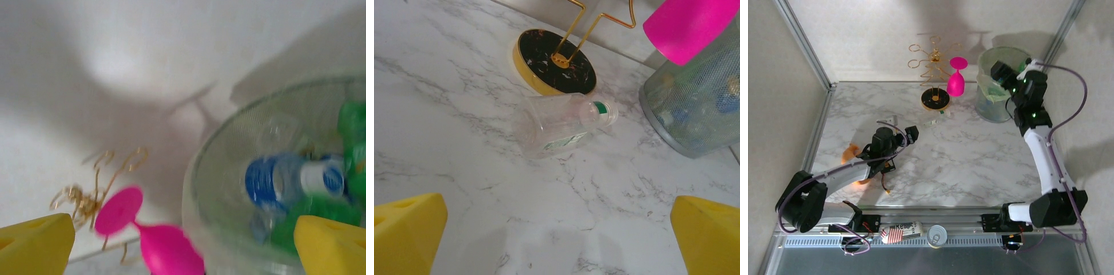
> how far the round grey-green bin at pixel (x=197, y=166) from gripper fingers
Close to 22.1 cm.
